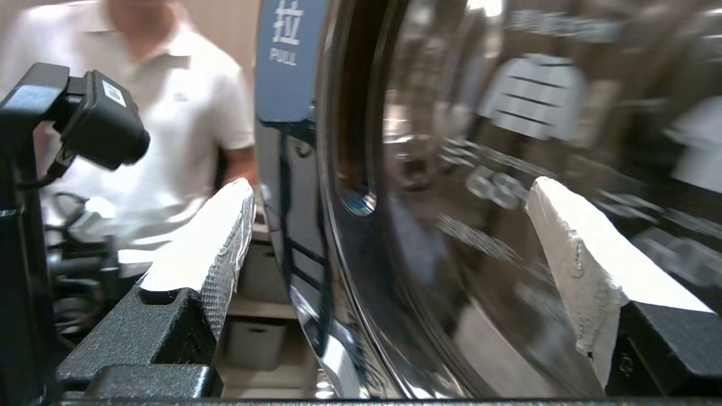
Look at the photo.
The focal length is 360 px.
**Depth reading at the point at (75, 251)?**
0.530 meters

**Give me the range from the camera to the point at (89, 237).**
0.547 meters

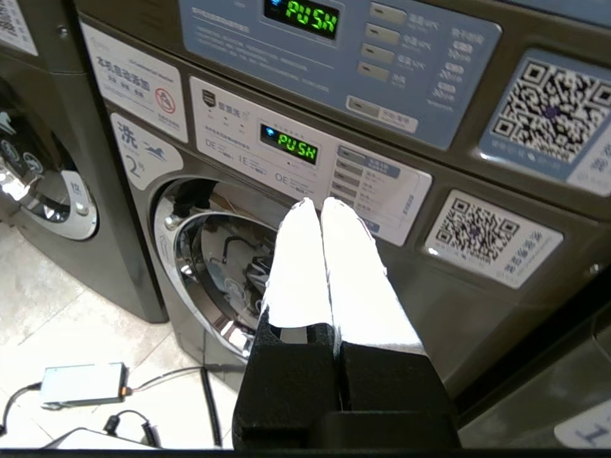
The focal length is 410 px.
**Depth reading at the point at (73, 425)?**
1.066 meters

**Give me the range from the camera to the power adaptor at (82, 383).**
1.096 meters

